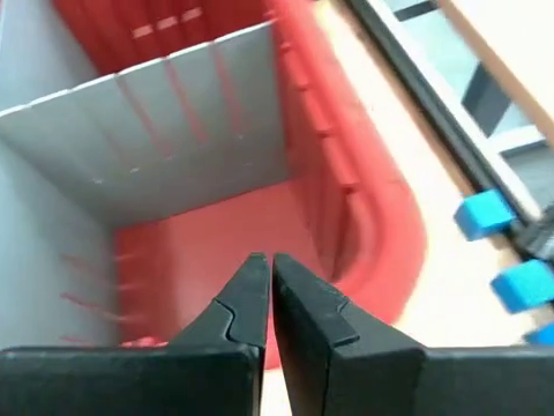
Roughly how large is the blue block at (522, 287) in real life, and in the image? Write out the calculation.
Actual size ≈ 4.2 cm
Edge pixels: (500, 296), (553, 275)
Size in pixels = √((553 − 500)² + (296 − 275)²) = 57 px
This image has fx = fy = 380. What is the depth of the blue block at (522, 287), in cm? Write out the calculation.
Depth = focal length × actual size ÷ size in pixels = 380 × 4.2 ÷ 57 = 28.0 cm
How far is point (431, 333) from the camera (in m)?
0.30
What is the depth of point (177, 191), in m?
0.35
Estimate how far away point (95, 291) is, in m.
0.32
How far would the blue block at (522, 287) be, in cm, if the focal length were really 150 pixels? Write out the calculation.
Depth = focal length × actual size ÷ size in pixels = 150 × 4.2 ÷ 57 = 11.1 cm
